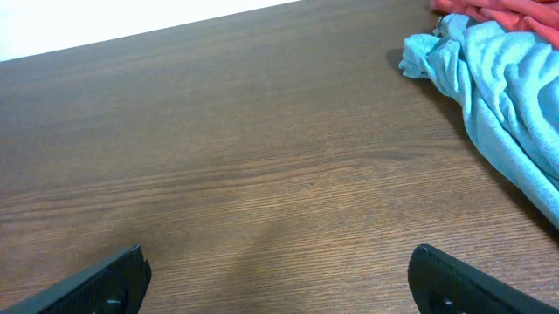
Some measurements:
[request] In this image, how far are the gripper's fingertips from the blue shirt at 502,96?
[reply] about 26.9 cm
